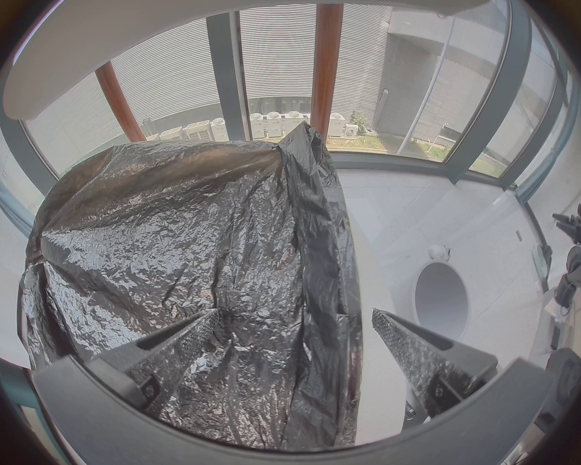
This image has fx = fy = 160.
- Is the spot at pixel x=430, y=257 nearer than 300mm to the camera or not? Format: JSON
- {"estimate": false}
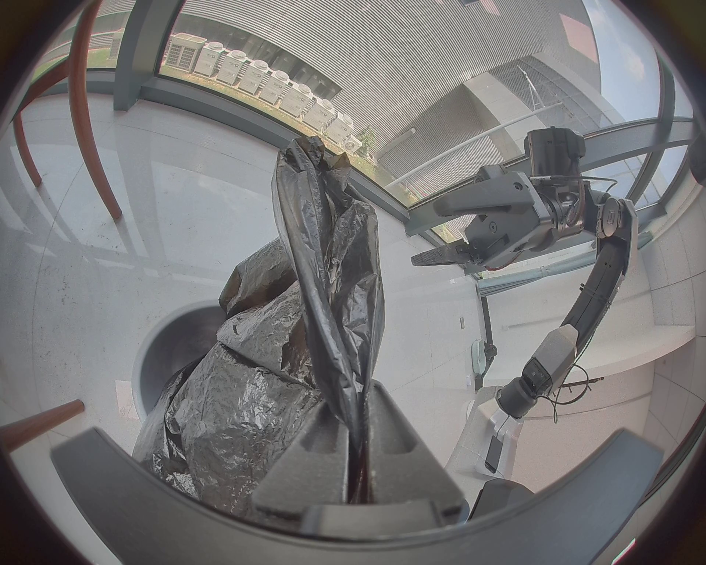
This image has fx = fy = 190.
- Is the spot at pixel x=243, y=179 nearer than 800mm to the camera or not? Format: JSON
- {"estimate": true}
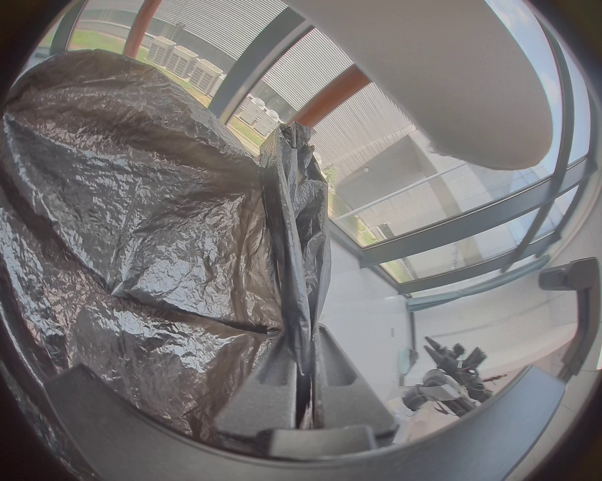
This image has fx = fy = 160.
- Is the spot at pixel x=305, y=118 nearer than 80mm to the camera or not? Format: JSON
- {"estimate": false}
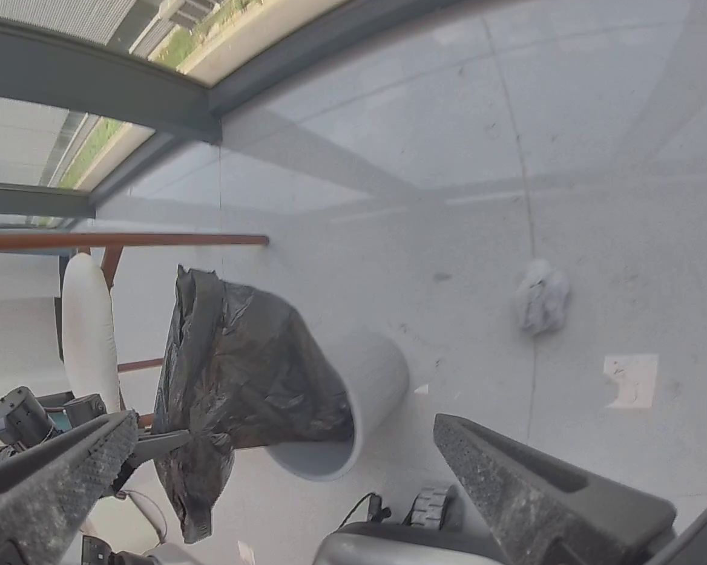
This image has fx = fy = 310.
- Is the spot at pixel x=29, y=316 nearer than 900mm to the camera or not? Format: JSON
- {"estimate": false}
